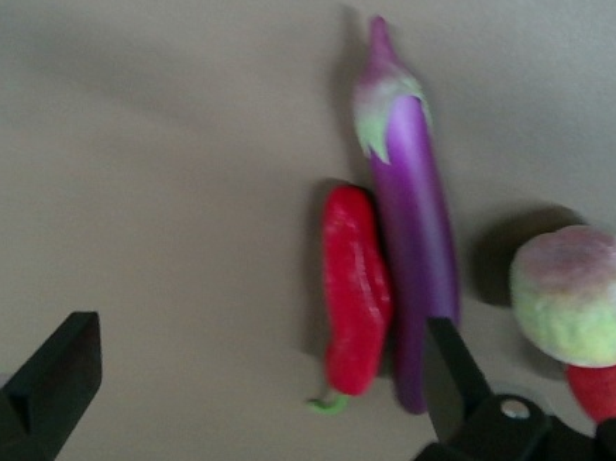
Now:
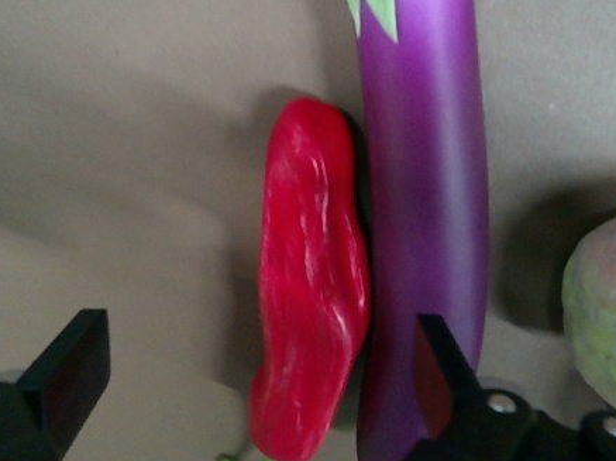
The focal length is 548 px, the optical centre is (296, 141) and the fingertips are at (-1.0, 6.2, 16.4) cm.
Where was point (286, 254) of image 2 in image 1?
[338, 275]
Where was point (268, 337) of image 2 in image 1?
[332, 322]
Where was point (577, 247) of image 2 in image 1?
[515, 254]
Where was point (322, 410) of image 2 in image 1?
[369, 364]
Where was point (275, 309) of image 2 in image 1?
[334, 306]
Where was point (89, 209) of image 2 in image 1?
[219, 252]
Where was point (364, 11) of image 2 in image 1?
[370, 149]
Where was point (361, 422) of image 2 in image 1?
[394, 370]
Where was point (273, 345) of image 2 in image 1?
[335, 326]
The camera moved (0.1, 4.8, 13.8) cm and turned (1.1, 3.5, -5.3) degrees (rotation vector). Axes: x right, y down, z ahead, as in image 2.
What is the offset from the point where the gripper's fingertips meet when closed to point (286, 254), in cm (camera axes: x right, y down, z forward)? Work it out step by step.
In image 1: (338, 275)
Lens distortion: small
Without the rotation = (338, 275) rotated by (-1.1, -3.5, 5.3) degrees = (292, 288)
Shift in y = 288 - 254 = 34 px
Pixels from centre = 288 - 141 = 147 px
Depth = (focal length × move down - pixels from centre × move ahead) / shift = (548 × 4.8 - 147 × 13.8) / 34 = (2630.4 - 2028.6) / 34 = 601.8 / 34 = 17.7 cm
Right of the camera = (x - centre x) × depth / focal length = (286 - 296) × 17.7 / 548 = -0.3 cm
Down from the camera = (y - centre y) × depth / focal length = (254 - 141) × 17.7 / 548 = 3.6 cm
From the fingertips = (right, down, depth) - fingertips = (-0.3, 3.6, 17.7) - (-1.0, 6.2, 16.4) = (0.7, -2.6, 1.3) cm
Between the fingers? no
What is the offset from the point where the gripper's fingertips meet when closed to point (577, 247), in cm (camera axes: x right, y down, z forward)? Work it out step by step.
In image 1: (515, 254)
Lens distortion: small
Without the rotation = (515, 254) rotated by (-1.1, -3.5, 5.3) degrees = (466, 280)
Shift in x = 466 - 577 = -111 px
Pixels from centre = 466 - 296 = 170 px
Depth = (focal length × move right - pixels from centre × move ahead) / shift = (548 × 0.1 - 170 × 13.8) / (-111) = (54.8 - 2346) / (-111) = -2291.2 / (-111) = 20.6 cm
Right of the camera = (x - centre x) × depth / focal length = (577 - 296) × 20.6 / 548 = 10.6 cm
Down from the camera = (y - centre y) × depth / focal length = (247 - 141) × 20.6 / 548 = 4.0 cm
From the fingertips = (right, down, depth) - fingertips = (10.6, 4.0, 20.6) - (-1.0, 6.2, 16.4) = (11.6, -2.2, 4.2) cm
Between the fingers? no
